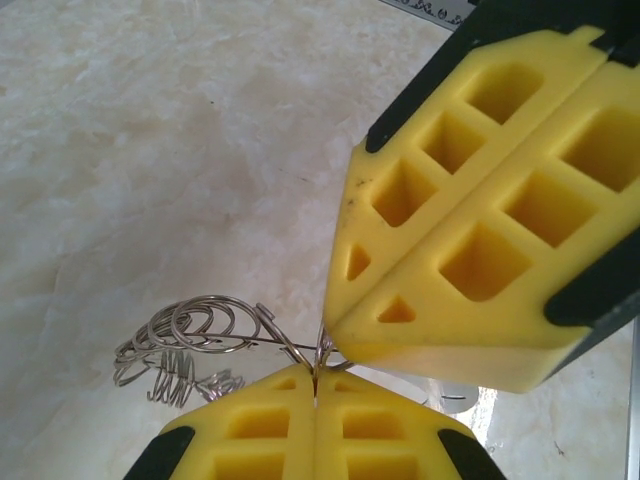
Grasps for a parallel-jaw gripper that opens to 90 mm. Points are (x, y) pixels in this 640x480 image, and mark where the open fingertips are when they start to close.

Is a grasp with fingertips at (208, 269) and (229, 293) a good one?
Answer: No

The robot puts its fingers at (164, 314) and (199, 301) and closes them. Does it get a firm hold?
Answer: No

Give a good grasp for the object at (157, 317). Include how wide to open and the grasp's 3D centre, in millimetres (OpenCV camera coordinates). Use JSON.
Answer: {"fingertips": [[171, 291], [186, 329]], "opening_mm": 33, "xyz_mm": [-101, 50, 296]}

